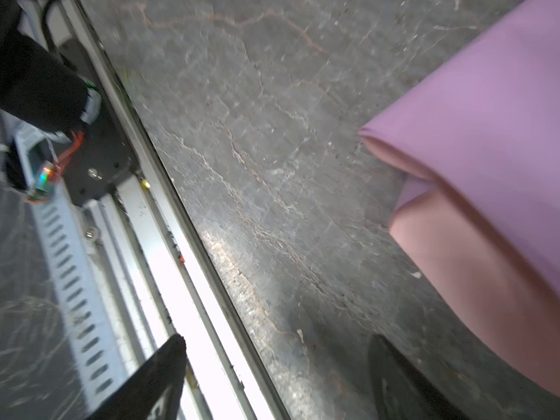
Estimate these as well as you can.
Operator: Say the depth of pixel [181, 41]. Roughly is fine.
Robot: 0.26 metres
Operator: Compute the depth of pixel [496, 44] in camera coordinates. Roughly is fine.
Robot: 0.11 metres
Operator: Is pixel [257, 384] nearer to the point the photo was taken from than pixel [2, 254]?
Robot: yep
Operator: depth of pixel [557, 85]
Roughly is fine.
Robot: 0.11 metres
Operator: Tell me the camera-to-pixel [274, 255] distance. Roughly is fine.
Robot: 0.19 metres
